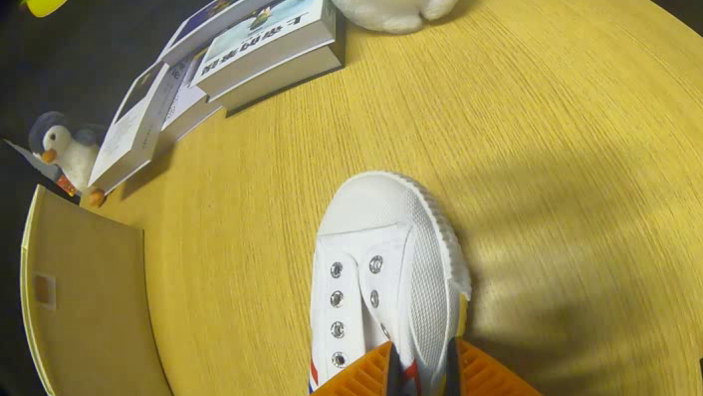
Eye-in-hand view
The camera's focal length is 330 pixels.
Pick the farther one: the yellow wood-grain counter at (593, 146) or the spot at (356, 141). The spot at (356, 141) is further.
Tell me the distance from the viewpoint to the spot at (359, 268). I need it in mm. Close to 161 mm.
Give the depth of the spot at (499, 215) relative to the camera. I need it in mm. It's roughly 195 mm from the lens.
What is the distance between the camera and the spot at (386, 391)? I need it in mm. It's roughly 95 mm from the lens.
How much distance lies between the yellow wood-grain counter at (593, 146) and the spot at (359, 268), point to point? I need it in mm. It's about 183 mm.
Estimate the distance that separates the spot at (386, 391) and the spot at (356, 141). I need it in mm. Roughly 222 mm in a straight line.
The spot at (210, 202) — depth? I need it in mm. About 337 mm.
